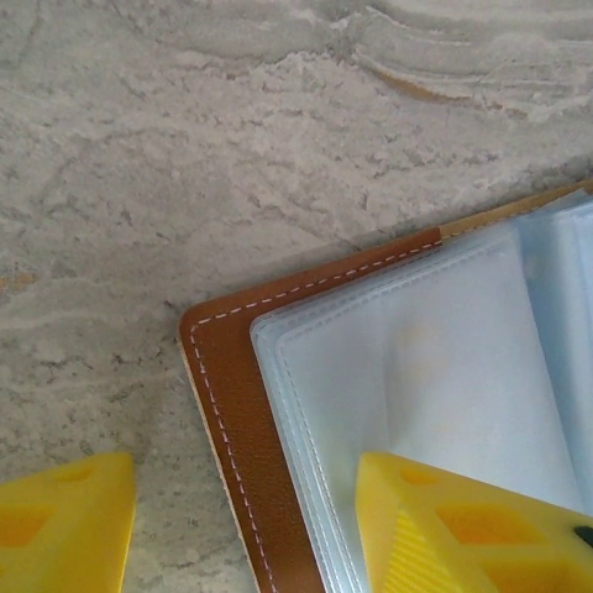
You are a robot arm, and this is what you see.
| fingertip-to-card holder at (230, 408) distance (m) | 0.014 |
